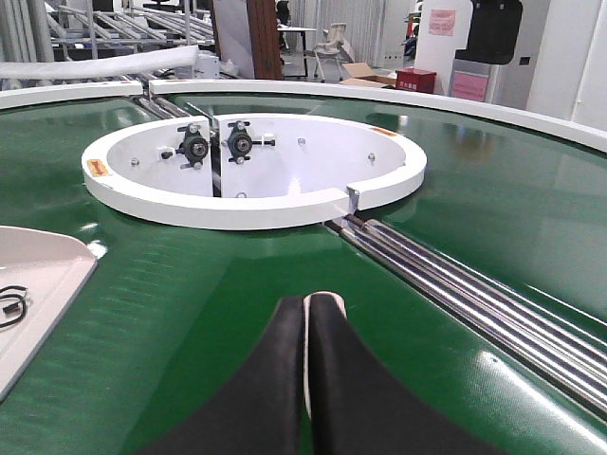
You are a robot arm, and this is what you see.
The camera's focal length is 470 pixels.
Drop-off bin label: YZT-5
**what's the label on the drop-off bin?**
The drop-off bin label is YZT-5.

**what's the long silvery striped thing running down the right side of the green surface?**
It's a set of parallel metal rails or strips.

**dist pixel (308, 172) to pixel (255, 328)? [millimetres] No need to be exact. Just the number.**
739

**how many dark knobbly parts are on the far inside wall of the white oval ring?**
There are two.

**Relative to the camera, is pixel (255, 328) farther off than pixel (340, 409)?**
Yes.

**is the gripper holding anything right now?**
No, it doesn't appear to be holding anything.

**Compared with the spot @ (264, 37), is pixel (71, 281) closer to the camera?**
Yes.

